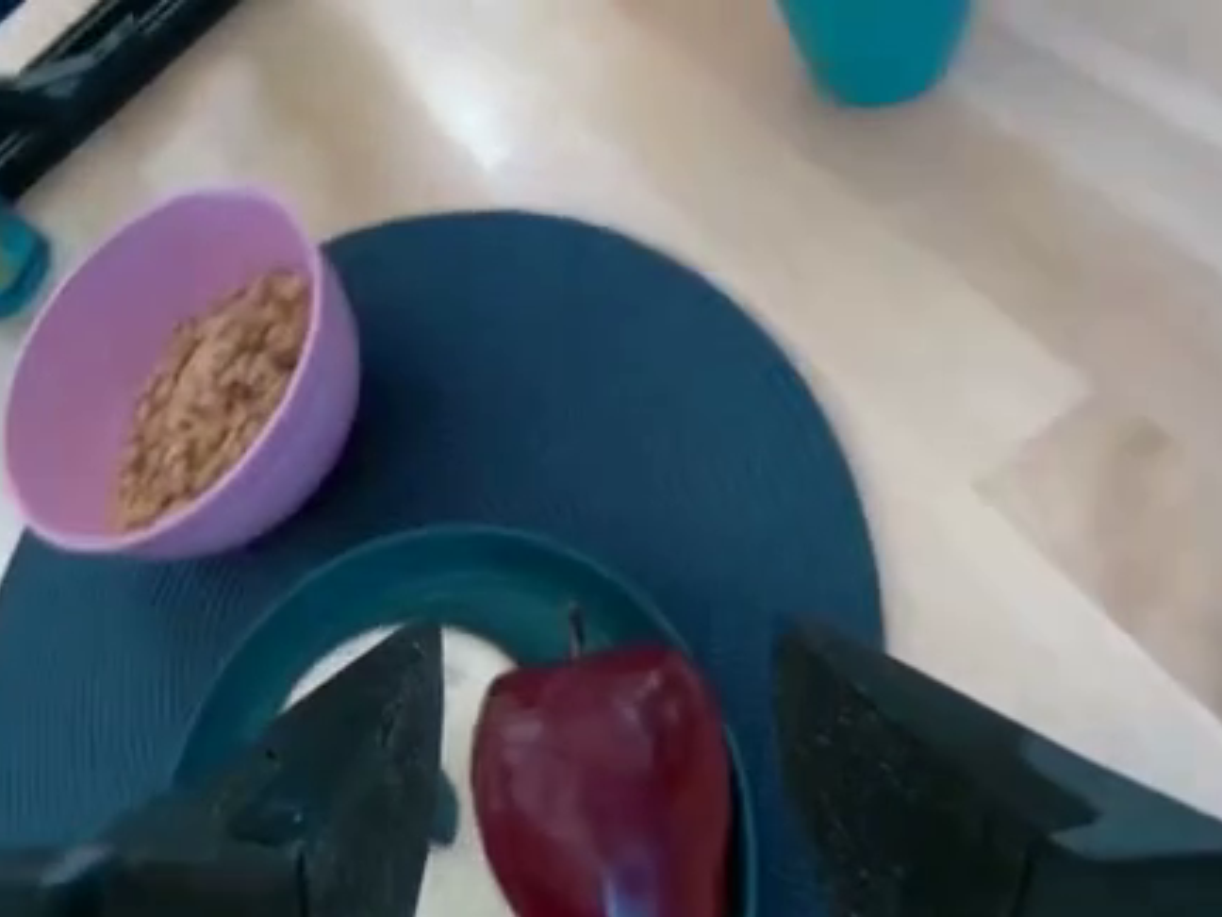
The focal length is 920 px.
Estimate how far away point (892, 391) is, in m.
0.30
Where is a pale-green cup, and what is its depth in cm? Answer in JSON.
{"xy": [875, 43], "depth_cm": 31.2}
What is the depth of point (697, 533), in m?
0.30
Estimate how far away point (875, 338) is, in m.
0.31
